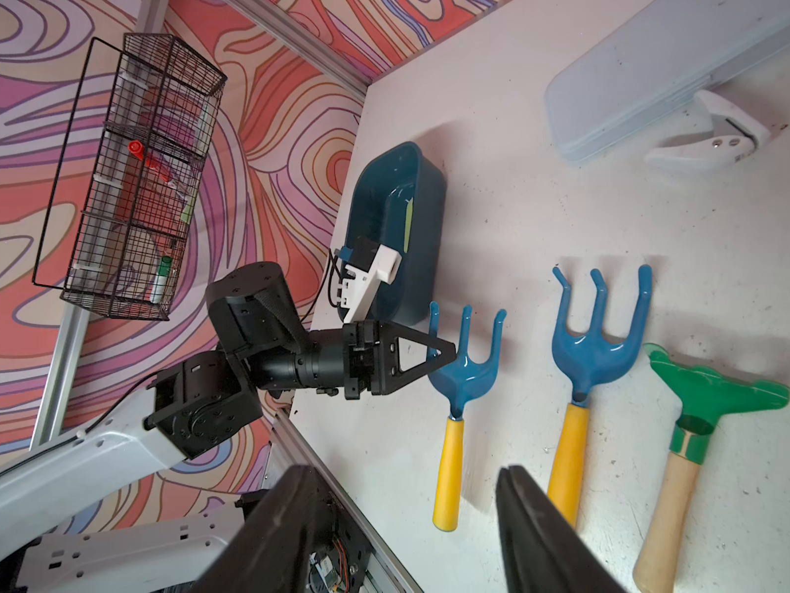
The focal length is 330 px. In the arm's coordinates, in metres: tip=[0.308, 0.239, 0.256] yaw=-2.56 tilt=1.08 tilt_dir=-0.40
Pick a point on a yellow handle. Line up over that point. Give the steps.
Yellow handle: pixel (452, 458)
Where the gripper would land: (646, 452)
Gap right in the image: about -0.159 m
Gap up in the image: about -0.010 m
Image right, in the arm's axes = (cos(yaw), sin(yaw)) = (cos(-2.56), sin(-2.56)) = (-0.836, -0.549)
Image up, in the arm's axes = (-sin(yaw), cos(yaw)) = (0.549, -0.836)
Move = gap right * image right + gap up * image up = -0.159 * (-0.836, -0.549) + (-0.010) * (0.549, -0.836) = (0.127, 0.096) m
Target = tip + move = (0.308, 0.239) + (0.127, 0.096) = (0.435, 0.335) m
Length of the move = sqrt(0.127^2 + 0.096^2) = 0.159 m
Lined up before moving (within 0.02 m)? 0.159 >= 0.02, so no
